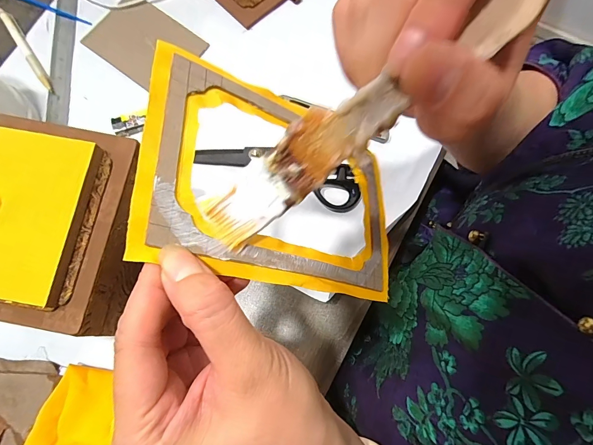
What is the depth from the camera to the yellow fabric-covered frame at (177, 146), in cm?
17.9
